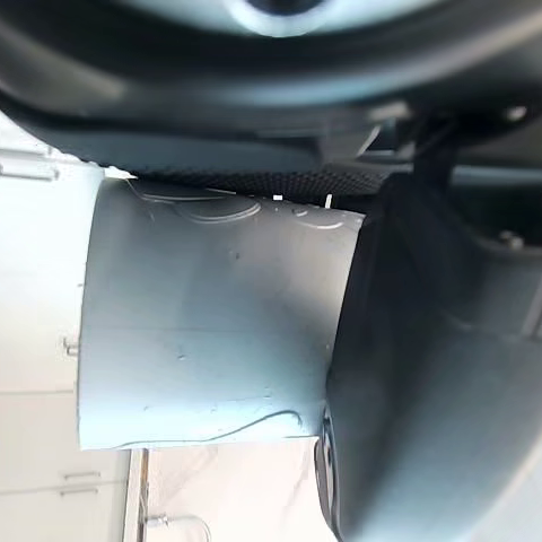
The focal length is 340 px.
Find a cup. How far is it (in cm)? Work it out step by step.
Location: (198, 326)
Opposite edges: (198, 443), (230, 194)
Span in pixels = sqrt((230 - 198)^2 + (443 - 194)^2) = 251 px
Real span ≈ 5.5 cm
Depth = focal length * real span / span in pixels = 340 * 5.5 / 251 = 7.5 cm
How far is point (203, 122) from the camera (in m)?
0.045
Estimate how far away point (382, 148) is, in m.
0.053
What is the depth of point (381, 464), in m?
0.055
